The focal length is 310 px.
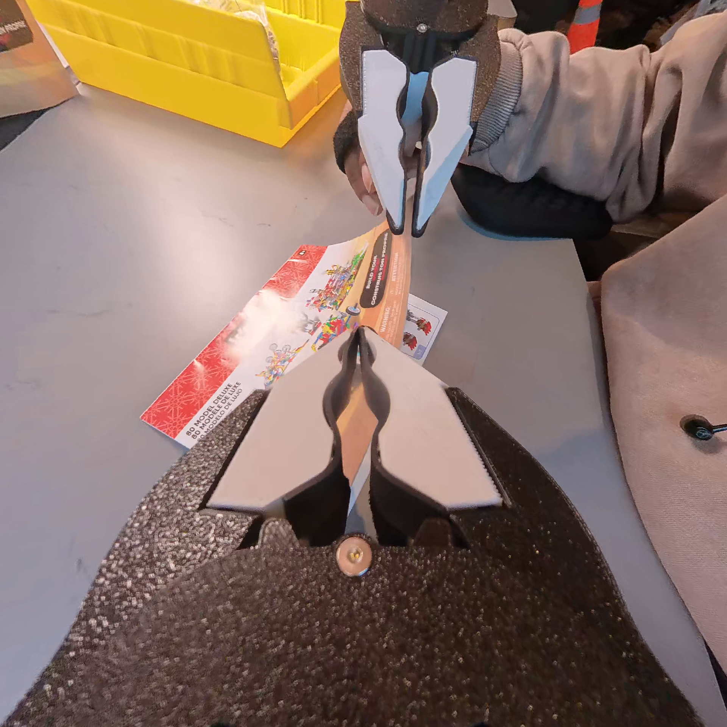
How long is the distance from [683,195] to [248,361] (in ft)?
1.366

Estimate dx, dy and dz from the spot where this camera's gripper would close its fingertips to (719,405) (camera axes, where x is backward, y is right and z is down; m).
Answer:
(-0.024, 0.206, 0.039)

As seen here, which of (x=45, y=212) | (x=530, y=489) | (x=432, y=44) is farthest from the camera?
(x=45, y=212)

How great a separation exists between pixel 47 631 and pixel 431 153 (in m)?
0.304

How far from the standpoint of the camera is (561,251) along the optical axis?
1.017 feet

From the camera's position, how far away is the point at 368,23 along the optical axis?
0.172 metres

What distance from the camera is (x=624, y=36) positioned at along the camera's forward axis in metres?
2.389

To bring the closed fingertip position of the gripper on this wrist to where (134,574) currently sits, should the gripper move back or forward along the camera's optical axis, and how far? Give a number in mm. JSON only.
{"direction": "back", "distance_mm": 100}

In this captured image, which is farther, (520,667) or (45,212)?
(45,212)

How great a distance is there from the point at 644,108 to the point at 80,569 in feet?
1.755

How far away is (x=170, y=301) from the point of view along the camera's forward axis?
23.7 cm

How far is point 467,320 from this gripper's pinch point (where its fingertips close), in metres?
0.138

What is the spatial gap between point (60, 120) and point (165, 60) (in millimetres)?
136

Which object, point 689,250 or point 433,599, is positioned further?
point 689,250

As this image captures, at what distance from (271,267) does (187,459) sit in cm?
22.0

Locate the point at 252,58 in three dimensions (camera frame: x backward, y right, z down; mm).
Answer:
(-272, -99, -273)

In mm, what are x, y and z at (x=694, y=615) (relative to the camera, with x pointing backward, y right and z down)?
(-171, 186, 142)

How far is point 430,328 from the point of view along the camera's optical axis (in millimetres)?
249

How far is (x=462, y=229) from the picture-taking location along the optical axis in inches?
12.25

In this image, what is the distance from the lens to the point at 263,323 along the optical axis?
0.236 meters

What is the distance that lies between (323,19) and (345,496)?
21.74 inches

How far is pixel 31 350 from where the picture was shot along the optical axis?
208 millimetres

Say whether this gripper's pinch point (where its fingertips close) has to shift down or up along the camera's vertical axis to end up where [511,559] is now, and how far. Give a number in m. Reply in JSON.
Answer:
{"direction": "down", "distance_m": 0.050}

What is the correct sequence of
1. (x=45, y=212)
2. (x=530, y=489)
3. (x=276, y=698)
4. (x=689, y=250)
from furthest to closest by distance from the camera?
(x=45, y=212), (x=689, y=250), (x=530, y=489), (x=276, y=698)

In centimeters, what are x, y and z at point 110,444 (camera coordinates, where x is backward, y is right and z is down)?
(-18.5, -15.4, 4.9)

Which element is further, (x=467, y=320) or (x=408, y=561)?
(x=467, y=320)

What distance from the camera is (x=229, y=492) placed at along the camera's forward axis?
66 mm
